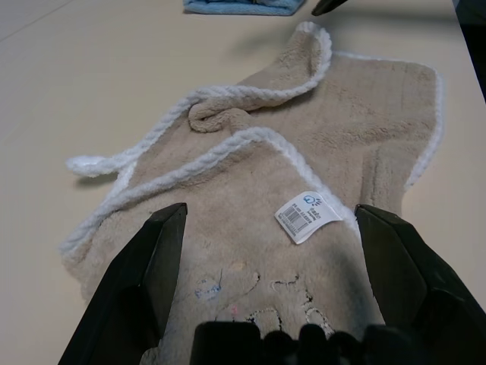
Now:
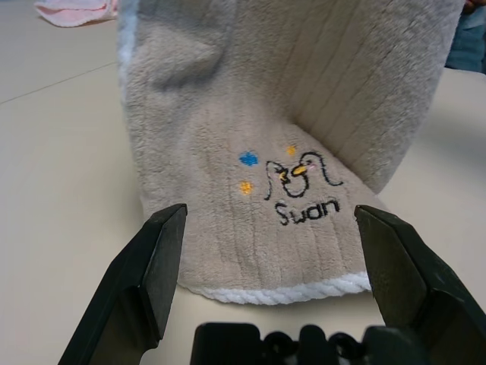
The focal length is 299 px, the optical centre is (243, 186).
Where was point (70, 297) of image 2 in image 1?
[68, 208]
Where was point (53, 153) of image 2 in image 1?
[16, 101]
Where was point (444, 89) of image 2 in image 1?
out of view
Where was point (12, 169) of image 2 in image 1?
out of view
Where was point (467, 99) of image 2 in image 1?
out of view
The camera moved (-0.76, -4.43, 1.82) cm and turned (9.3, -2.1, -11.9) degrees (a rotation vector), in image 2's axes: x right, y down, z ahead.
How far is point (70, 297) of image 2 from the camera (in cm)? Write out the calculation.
Match in image 1: (68, 208)
Lens distortion: small
Corrected for the turn = (68, 208) rotated by (-9.3, 2.1, 11.9) degrees = (74, 221)
Parallax in y = 221 - 297 = -76 px
Pixels from centre = 221 - 186 = 35 px
Depth = (focal length × move down - pixels from centre × move ahead) / parallax = (299 × (-4.43) - 35 × 1.82) / (-76) = (-1324.57 - 63.7) / (-76) = -1388.27 / (-76) = 18.3 cm
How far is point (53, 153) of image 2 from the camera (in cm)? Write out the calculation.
Match in image 1: (16, 101)
Lens distortion: small
Corrected for the turn = (16, 101) rotated by (-9.3, 2.1, 11.9) degrees = (58, 112)
Parallax in y = 112 - 153 = -41 px
Pixels from centre = 112 - 186 = -74 px
Depth = (focal length × move down - pixels from centre × move ahead) / parallax = (299 × (-4.43) - (-74) × 1.82) / (-41) = (-1324.57 - (-134.68)) / (-41) = -1189.89 / (-41) = 29.0 cm
